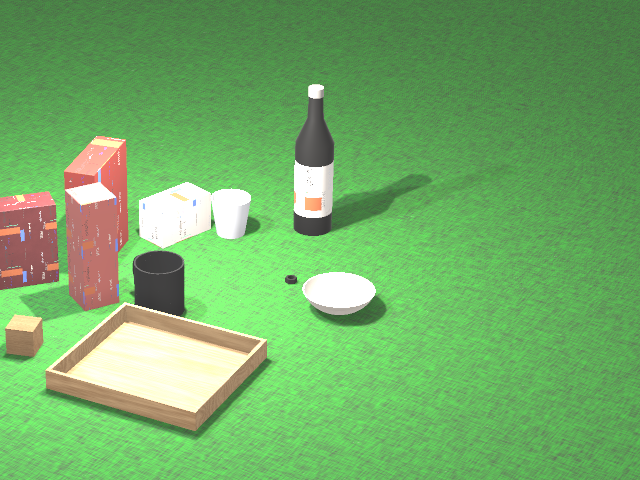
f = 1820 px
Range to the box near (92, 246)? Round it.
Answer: 3.3 meters
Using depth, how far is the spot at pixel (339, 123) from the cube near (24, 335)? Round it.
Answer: 1.2 meters
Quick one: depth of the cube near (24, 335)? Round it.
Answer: 3.1 meters
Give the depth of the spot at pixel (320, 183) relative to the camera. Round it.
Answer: 3.5 meters
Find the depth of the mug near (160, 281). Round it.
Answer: 3.2 meters
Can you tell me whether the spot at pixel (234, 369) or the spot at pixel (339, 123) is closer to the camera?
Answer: the spot at pixel (234, 369)
